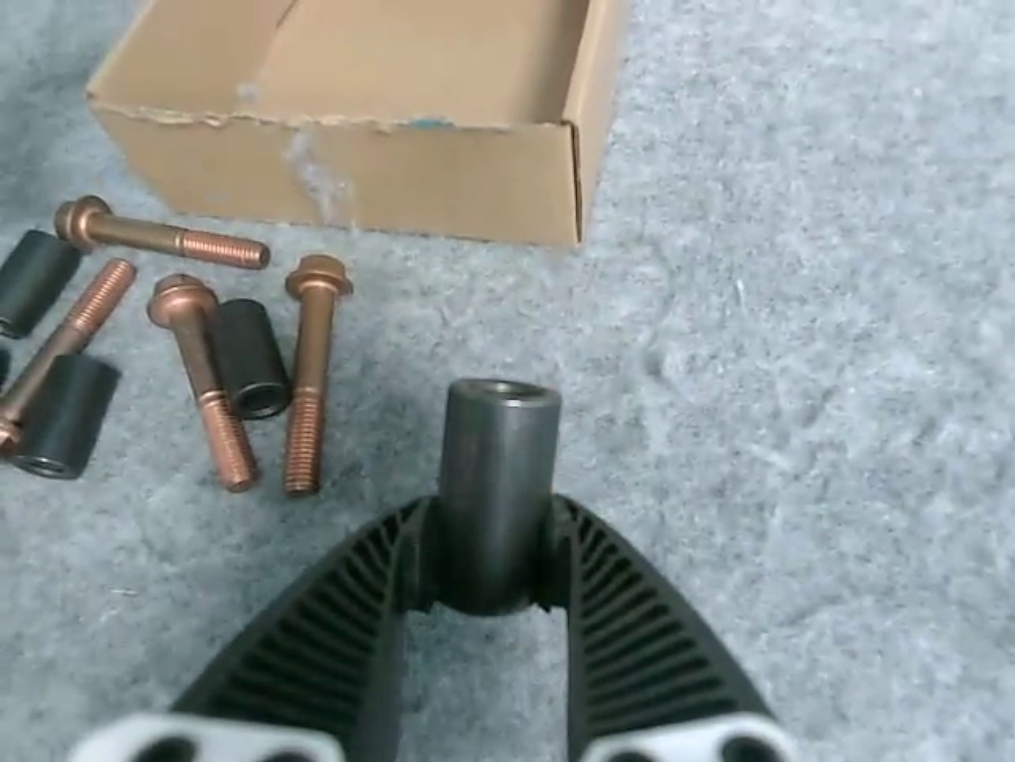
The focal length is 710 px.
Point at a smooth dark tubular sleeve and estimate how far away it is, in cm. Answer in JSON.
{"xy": [68, 408], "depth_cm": 20.8}
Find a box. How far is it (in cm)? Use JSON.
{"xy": [455, 126], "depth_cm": 19.8}
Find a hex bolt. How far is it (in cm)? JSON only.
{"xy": [181, 305], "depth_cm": 22.5}
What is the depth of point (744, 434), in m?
0.197
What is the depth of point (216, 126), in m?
0.212
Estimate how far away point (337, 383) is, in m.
0.218
